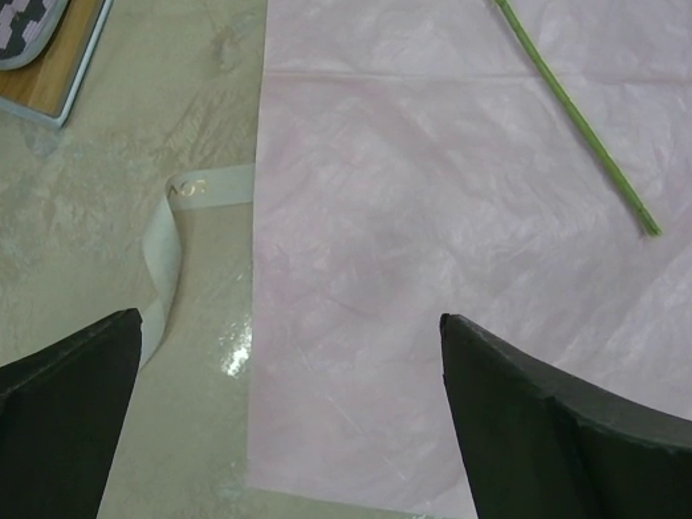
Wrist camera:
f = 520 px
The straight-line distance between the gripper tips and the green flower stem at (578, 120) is 0.241 metres.
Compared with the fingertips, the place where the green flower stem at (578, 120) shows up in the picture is higher.
